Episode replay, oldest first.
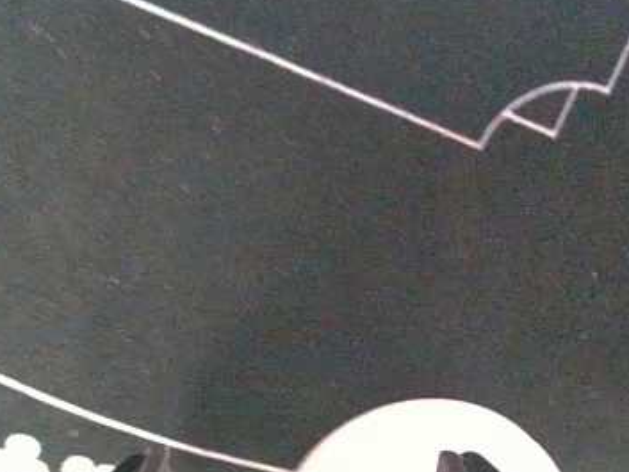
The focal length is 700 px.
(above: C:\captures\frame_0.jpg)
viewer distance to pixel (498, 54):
0.097 metres.
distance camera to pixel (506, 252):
0.103 metres.
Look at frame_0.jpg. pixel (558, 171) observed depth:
0.102 metres.
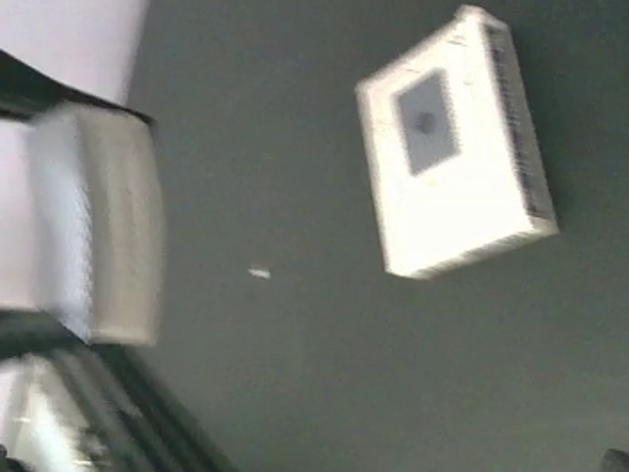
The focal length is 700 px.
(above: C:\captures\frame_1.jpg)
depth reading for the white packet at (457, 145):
0.274 metres.
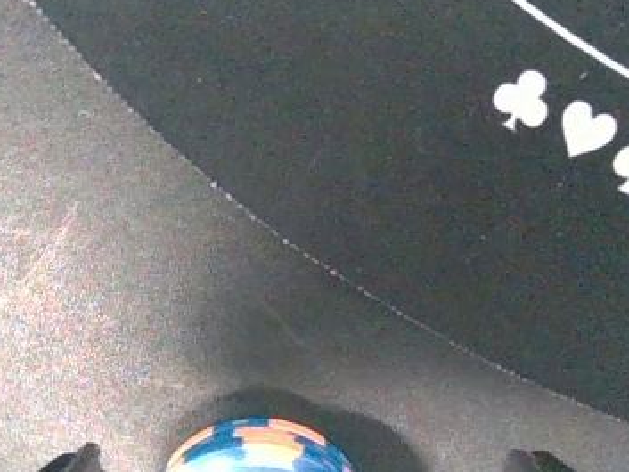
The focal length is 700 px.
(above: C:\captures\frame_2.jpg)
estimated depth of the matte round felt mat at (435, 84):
0.110 metres.
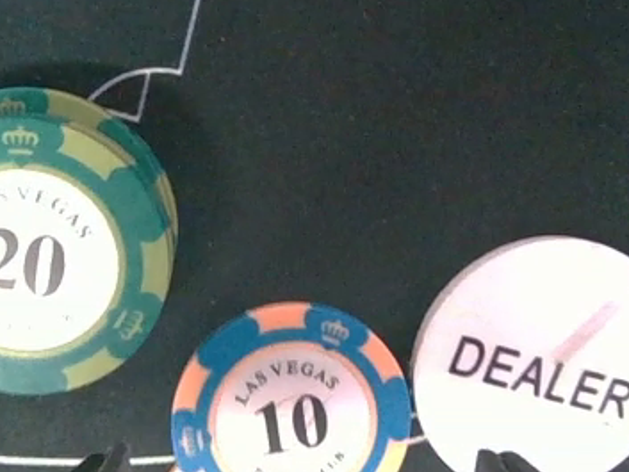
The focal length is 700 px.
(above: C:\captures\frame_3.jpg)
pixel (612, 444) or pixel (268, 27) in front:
Pixel (268, 27).
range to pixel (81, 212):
0.093 metres.
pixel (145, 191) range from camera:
0.094 metres.
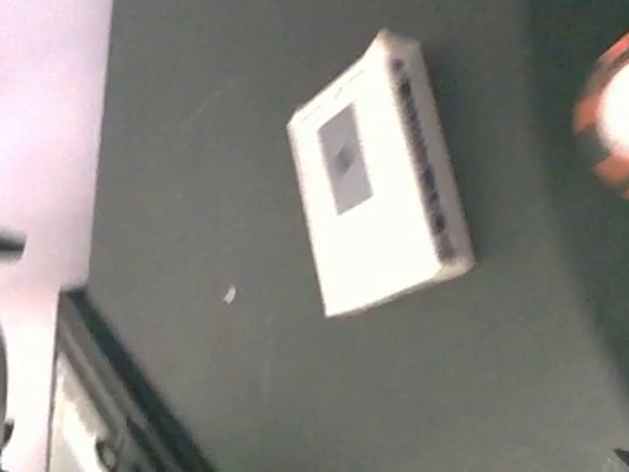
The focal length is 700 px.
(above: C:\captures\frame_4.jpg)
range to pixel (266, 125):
0.362 metres.
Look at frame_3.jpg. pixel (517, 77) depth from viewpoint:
0.112 metres.
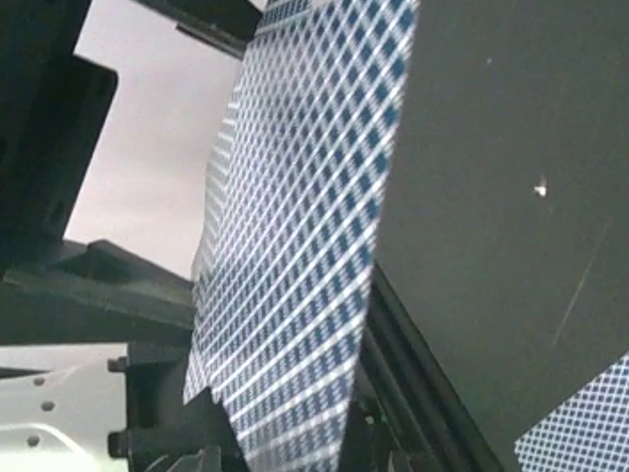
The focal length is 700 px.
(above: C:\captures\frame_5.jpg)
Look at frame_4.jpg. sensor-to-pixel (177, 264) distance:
0.459 metres.
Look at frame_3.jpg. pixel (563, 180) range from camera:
0.117 metres.
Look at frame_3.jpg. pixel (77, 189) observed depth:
0.092 metres.
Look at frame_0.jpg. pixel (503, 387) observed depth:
0.108 metres.
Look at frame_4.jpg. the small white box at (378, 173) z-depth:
0.263 metres.
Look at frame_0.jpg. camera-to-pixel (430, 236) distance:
0.101 metres.
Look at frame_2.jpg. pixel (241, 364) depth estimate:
0.122 metres.
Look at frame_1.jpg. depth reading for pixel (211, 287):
0.437 metres.
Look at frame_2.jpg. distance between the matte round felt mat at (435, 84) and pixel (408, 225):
0.023 metres.
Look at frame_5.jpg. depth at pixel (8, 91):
0.141 metres.
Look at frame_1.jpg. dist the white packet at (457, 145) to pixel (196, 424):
0.258 metres.
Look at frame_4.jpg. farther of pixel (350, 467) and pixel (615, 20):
Pixel (350, 467).
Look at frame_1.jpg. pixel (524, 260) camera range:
0.266 metres.
